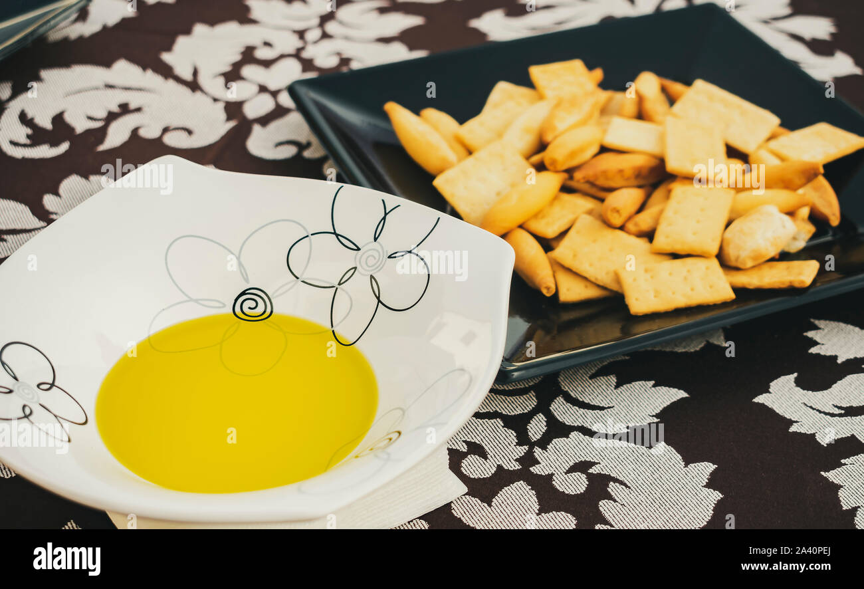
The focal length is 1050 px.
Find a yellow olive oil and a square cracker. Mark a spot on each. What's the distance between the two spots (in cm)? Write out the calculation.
Yellow olive oil: at (236, 404), depth ≈ 36.3 cm
Square cracker: at (602, 251), depth ≈ 45.4 cm
Offset across the image ≈ 15.2 cm
Depth offset = 45.4 - 36.3 = 9.1 cm
Distance = sqrt(offset across the image^2 + depth offset^2) = sqrt(15.2^2 + 9.1^2) = 17.7 cm
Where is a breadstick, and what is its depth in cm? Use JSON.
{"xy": [522, 203], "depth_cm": 46.5}
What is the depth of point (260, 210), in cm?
40.6
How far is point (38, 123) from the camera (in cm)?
56.7
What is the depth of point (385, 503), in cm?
36.6
